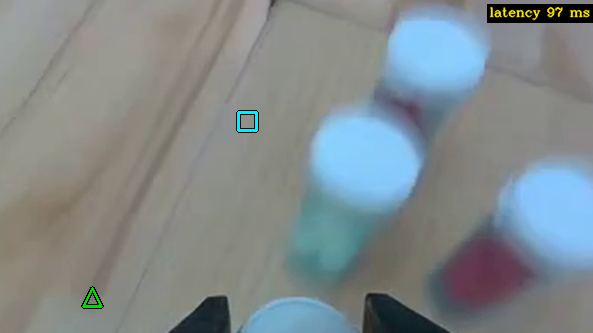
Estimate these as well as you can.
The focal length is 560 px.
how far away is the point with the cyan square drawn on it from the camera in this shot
211 mm.
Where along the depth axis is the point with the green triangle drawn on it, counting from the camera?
211 mm.
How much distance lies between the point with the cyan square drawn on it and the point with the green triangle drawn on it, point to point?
92 mm.
